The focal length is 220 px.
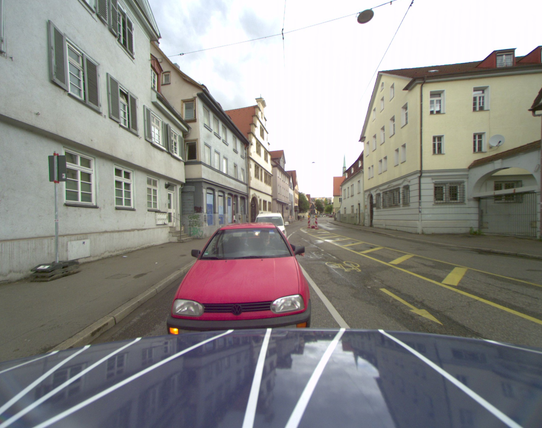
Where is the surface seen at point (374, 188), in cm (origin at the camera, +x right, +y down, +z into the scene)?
(1133, -281, 2421)

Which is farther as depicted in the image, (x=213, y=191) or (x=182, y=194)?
(x=213, y=191)

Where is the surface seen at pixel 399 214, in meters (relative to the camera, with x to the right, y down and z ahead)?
(10.86, 0.11, 18.56)

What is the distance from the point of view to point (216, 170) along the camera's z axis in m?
16.4

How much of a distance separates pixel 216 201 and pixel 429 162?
50.8ft

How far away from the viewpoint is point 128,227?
28.7ft

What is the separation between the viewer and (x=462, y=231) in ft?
49.9

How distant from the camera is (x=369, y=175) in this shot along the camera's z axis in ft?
84.1

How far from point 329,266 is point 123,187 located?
8601 millimetres

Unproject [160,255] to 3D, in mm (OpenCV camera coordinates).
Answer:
(-4510, 1707, 8764)

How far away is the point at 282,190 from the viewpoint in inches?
1652

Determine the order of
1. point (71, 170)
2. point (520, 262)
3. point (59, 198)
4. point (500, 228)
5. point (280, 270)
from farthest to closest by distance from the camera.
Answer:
1. point (500, 228)
2. point (520, 262)
3. point (71, 170)
4. point (59, 198)
5. point (280, 270)

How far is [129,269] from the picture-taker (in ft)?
21.3

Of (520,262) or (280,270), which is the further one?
(520,262)

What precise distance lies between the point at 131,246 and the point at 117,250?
0.77 meters

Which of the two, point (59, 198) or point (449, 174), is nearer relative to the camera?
point (59, 198)

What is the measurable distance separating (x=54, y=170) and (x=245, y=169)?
18961mm

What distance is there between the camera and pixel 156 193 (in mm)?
11130

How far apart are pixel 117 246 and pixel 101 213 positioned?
131cm

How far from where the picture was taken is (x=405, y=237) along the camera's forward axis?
15.5m

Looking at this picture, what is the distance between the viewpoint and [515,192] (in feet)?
39.8

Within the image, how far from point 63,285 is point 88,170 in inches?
150

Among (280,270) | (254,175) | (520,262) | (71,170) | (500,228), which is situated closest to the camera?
(280,270)
